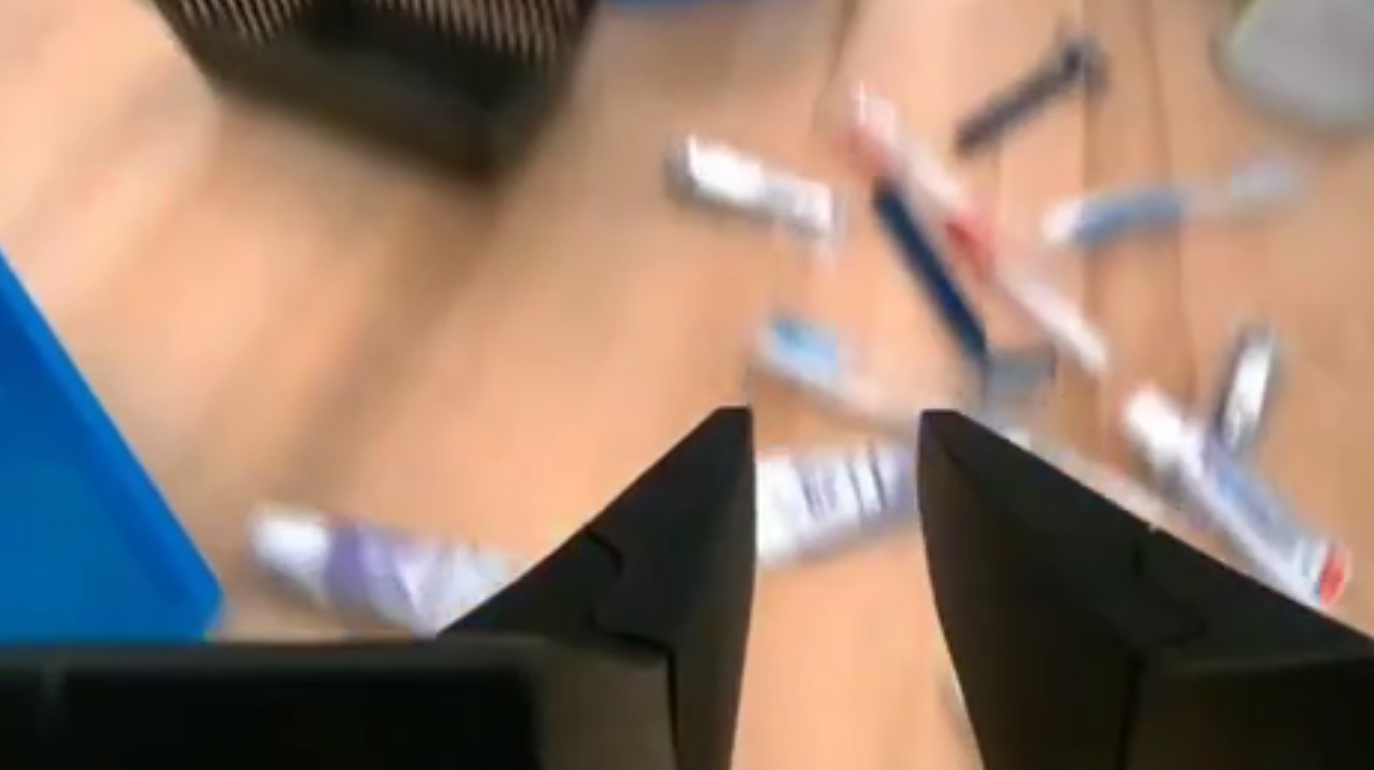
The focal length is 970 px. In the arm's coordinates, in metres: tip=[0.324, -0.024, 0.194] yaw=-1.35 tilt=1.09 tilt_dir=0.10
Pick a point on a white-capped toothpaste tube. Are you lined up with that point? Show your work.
White-capped toothpaste tube: at (371, 571)
Where the gripper would land, going straight down: below the image
Gap right in the image: about -0.082 m
Gap up in the image: about 0.064 m
Image right, in the arm's axes = (cos(yaw), sin(yaw)) = (cos(-1.35), sin(-1.35)) = (0.219, -0.976)
Image up, in the arm's axes = (-sin(yaw), cos(yaw)) = (0.976, 0.219)
Move = gap right * image right + gap up * image up = -0.082 * (0.219, -0.976) + 0.064 * (0.976, 0.219) = (0.045, 0.094) m
New position = tip + move = (0.324, -0.024) + (0.045, 0.094) = (0.369, 0.070) m
Distance to move = sqrt(0.045^2 + 0.094^2) = 0.104 m
Lined up (within 0.02 m)? 0.104 >= 0.02, so no
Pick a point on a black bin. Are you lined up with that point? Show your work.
Black bin: at (392, 16)
Where the gripper would land, going straight down: below the image
Gap right in the image: about -0.139 m
Gap up in the image: about 0.329 m
Image right, in the arm's axes = (cos(yaw), sin(yaw)) = (cos(-1.35), sin(-1.35)) = (0.219, -0.976)
Image up, in the arm's axes = (-sin(yaw), cos(yaw)) = (0.976, 0.219)
Move = gap right * image right + gap up * image up = -0.139 * (0.219, -0.976) + 0.329 * (0.976, 0.219) = (0.291, 0.208) m
New position = tip + move = (0.324, -0.024) + (0.291, 0.208) = (0.615, 0.184) m
Distance to move = sqrt(0.291^2 + 0.208^2) = 0.358 m
Lined up (within 0.02 m)? 0.358 >= 0.02, so no
